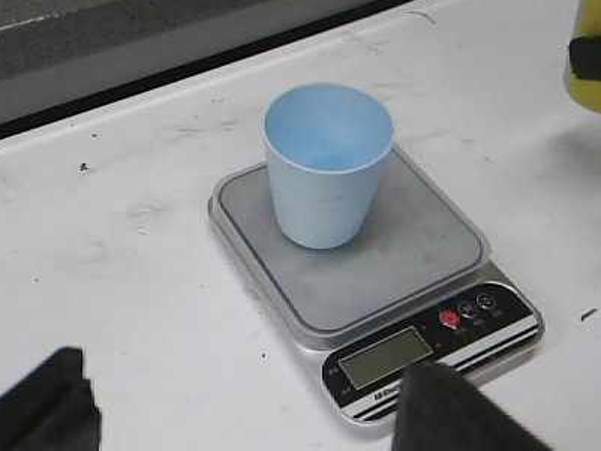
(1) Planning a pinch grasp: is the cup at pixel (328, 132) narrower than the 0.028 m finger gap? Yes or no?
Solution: no
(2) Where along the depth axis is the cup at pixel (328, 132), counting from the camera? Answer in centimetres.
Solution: about 45.3 cm
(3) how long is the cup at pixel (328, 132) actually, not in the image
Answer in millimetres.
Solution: about 100 mm
